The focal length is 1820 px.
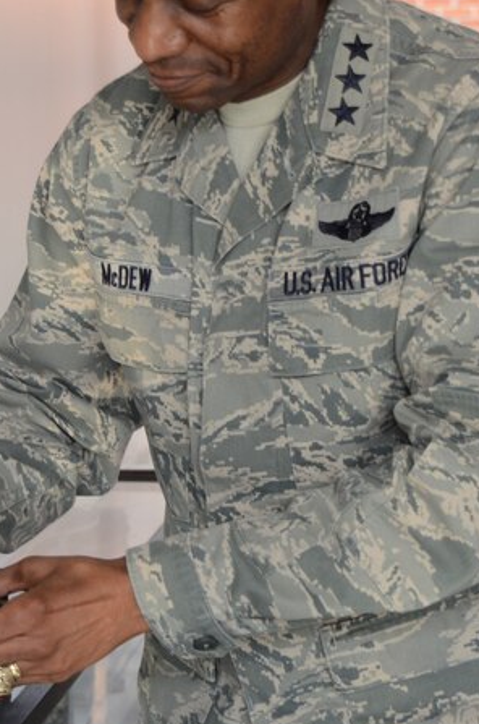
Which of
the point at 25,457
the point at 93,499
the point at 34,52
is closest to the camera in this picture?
the point at 25,457

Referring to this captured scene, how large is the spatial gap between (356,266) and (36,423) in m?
0.38

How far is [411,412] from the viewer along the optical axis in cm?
144

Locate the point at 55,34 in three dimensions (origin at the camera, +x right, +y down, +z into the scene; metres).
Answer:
(-0.66, -1.18, 6.58)

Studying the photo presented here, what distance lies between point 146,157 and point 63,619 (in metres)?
0.44

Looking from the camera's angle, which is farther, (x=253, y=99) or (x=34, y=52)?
(x=34, y=52)

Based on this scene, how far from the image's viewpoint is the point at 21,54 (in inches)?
234

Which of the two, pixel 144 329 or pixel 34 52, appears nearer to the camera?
pixel 144 329

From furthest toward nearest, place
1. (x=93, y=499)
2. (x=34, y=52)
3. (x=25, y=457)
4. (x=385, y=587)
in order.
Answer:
1. (x=34, y=52)
2. (x=93, y=499)
3. (x=25, y=457)
4. (x=385, y=587)

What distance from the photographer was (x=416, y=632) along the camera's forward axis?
1.53 metres

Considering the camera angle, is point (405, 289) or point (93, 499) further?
point (93, 499)

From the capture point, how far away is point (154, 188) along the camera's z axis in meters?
1.61

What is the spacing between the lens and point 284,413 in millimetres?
1529

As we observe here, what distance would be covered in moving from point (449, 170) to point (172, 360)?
0.30 metres

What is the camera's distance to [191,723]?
64.2 inches

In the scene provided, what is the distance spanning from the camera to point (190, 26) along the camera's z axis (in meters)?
1.42

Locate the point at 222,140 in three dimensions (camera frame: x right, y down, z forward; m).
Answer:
(-0.01, -0.20, 1.61)

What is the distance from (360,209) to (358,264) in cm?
5

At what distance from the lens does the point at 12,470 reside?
1656 millimetres

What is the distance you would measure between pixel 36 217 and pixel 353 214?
1.09 feet

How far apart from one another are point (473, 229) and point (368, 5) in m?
0.26

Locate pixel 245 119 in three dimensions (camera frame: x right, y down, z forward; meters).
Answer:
(0.01, -0.22, 1.62)

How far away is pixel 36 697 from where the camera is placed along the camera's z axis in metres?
1.61
